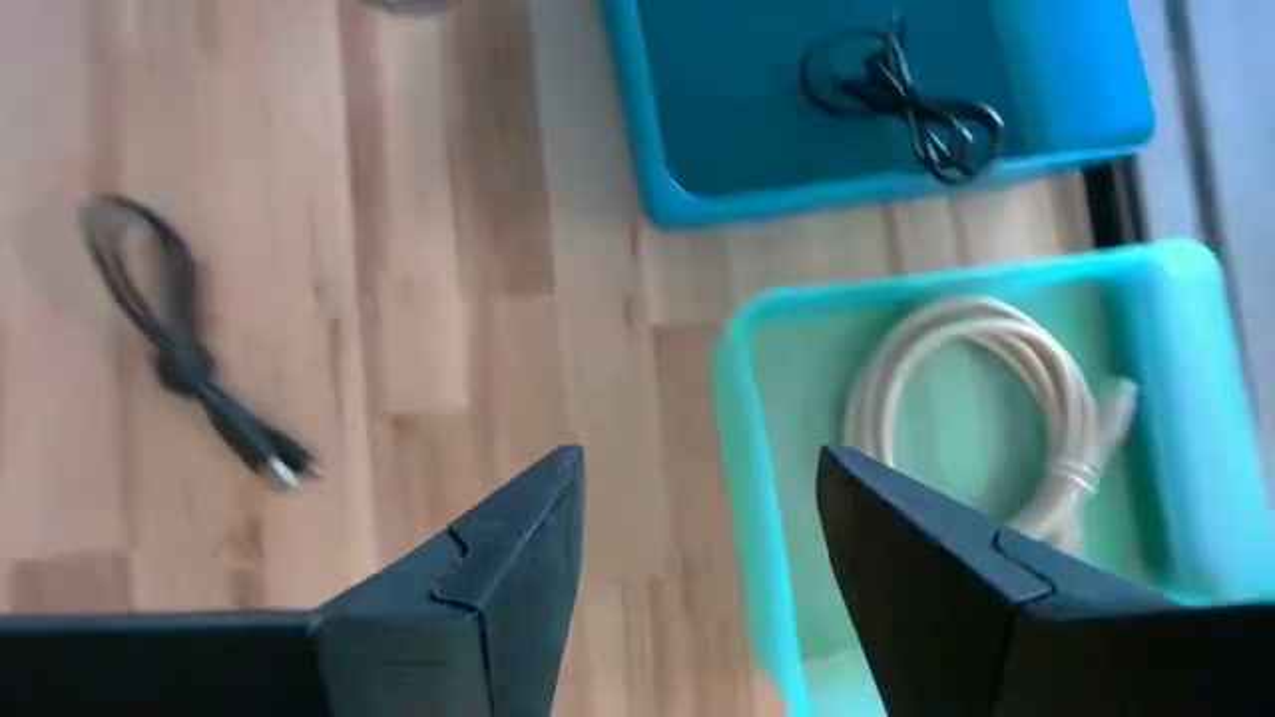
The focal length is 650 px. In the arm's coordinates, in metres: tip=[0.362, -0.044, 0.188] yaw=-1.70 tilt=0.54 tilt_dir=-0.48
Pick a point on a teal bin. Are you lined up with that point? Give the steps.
Teal bin: at (1130, 307)
Where the gripper would land: (588, 457)
Gap right in the picture ~ 0.297 m
Gap up in the picture ~ 0.081 m
Picture right, in the arm's axes = (cos(yaw), sin(yaw)) = (cos(-1.70), sin(-1.70)) = (-0.129, -0.992)
Picture up, in the arm's axes = (-sin(yaw), cos(yaw)) = (0.992, -0.129)
Move = gap right * picture right + gap up * picture up = 0.297 * (-0.129, -0.992) + 0.081 * (0.992, -0.129) = (0.042, -0.305) m
New position = tip + move = (0.362, -0.044) + (0.042, -0.305) = (0.404, -0.349) m
Distance to move = sqrt(0.042**2 + (-0.305)**2) = 0.308 m
Lined up (within 0.02 m)? 0.308 >= 0.02, so no
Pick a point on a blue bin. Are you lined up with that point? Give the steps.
Blue bin: at (742, 156)
Where the gripper would land: (588, 457)
Gap right in the picture ~ 0.078 m
Gap up in the picture ~ 0.155 m
Picture right, in the arm's axes = (cos(yaw), sin(yaw)) = (cos(-1.70), sin(-1.70)) = (-0.129, -0.992)
Picture up, in the arm's axes = (-sin(yaw), cos(yaw)) = (0.992, -0.129)
Move = gap right * picture right + gap up * picture up = 0.078 * (-0.129, -0.992) + 0.155 * (0.992, -0.129) = (0.144, -0.097) m
New position = tip + move = (0.362, -0.044) + (0.144, -0.097) = (0.506, -0.141) m
Distance to move = sqrt(0.144**2 + (-0.097)**2) = 0.174 m
Lined up (within 0.02 m)? 0.174 >= 0.02, so no
